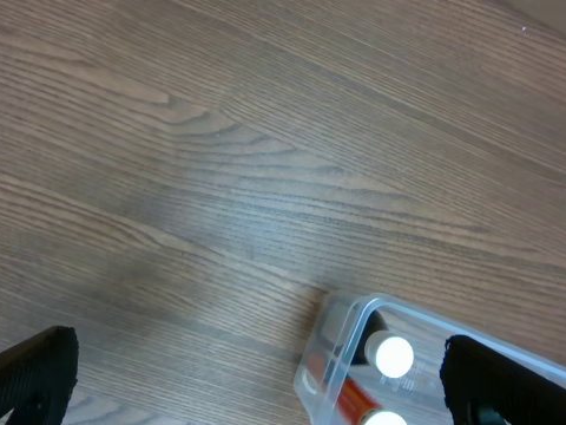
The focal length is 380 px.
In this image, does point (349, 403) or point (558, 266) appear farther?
point (558, 266)

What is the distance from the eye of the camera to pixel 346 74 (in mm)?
405

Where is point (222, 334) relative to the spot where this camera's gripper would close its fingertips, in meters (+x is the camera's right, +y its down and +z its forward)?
(-0.051, 0.083, 0.268)

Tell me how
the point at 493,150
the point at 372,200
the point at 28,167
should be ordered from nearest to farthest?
1. the point at 28,167
2. the point at 372,200
3. the point at 493,150

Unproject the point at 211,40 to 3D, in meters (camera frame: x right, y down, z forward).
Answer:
(-0.070, -0.167, 0.369)

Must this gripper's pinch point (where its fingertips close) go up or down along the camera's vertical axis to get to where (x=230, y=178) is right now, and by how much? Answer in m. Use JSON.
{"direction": "up", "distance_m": 0.066}

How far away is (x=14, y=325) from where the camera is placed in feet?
1.03

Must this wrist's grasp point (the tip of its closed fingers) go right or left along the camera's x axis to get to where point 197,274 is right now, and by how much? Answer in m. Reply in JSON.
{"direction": "left", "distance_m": 0.074}

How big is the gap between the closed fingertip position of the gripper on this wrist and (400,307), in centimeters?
23.9

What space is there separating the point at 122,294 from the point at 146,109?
0.566 ft

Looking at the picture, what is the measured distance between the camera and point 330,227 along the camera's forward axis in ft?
1.29

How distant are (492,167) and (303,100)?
23.2 cm

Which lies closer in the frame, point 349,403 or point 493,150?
point 349,403

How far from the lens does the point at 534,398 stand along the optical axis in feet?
0.22

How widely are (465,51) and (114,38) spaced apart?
375mm

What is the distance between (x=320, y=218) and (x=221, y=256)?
0.11 metres

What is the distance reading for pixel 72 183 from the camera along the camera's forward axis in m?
0.33

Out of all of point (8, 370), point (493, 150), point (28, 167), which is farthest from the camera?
point (493, 150)

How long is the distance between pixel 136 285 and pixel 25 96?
195mm

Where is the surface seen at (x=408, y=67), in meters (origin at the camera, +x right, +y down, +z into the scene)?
(0.136, -0.157, 0.425)

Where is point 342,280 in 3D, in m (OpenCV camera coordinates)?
(0.060, 0.069, 0.396)

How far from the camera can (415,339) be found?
1.365 ft

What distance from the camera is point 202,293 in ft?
1.18

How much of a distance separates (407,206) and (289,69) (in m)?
0.19

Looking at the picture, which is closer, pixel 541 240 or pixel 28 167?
pixel 28 167

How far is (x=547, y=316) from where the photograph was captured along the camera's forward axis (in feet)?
1.51

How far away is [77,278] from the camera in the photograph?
33.0 centimetres
